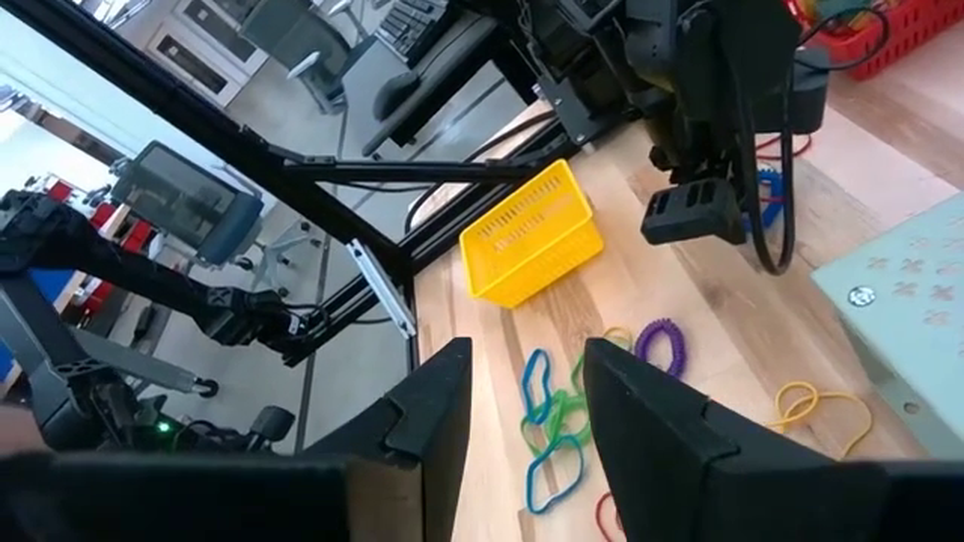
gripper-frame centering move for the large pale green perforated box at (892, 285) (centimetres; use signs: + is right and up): [+16.2, -2.0]
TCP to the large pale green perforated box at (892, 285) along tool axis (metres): 0.094
